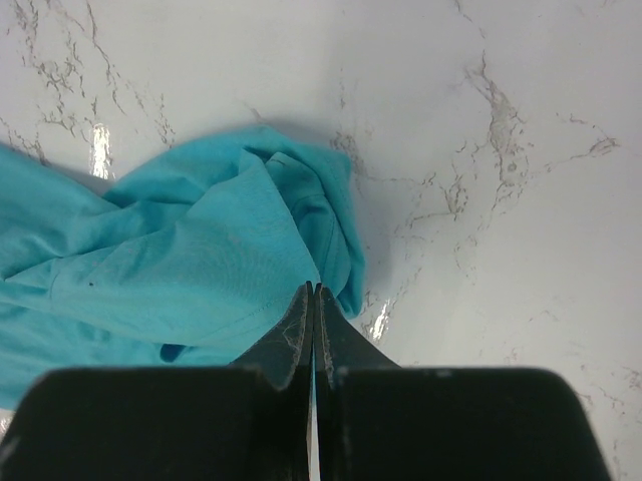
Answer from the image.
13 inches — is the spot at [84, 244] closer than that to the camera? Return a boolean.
true
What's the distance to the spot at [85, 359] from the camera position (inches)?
roughly 11 inches
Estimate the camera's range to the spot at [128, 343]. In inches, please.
roughly 11 inches
